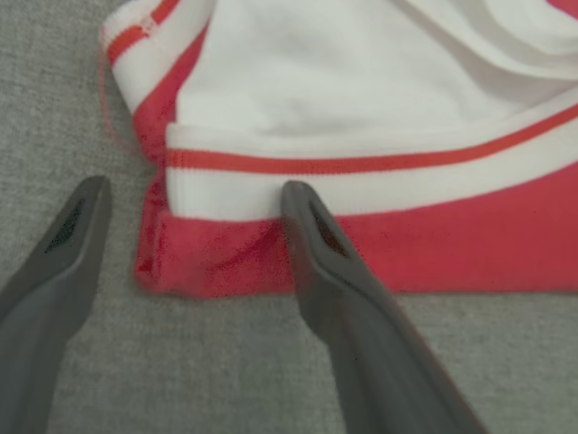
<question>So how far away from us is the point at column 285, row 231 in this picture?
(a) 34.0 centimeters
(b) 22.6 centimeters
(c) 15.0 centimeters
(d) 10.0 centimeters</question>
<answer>(d) 10.0 centimeters</answer>
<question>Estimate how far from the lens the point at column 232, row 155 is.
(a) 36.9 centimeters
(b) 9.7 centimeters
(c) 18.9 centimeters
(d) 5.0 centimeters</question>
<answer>(b) 9.7 centimeters</answer>
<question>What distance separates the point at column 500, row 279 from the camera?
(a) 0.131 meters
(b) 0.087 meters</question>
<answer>(a) 0.131 meters</answer>
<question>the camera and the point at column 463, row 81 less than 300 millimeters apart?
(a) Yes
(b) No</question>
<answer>(a) Yes</answer>
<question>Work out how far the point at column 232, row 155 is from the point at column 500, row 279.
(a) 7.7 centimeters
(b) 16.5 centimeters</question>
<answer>(a) 7.7 centimeters</answer>
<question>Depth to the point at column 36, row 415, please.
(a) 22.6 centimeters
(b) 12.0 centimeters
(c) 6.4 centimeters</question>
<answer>(c) 6.4 centimeters</answer>
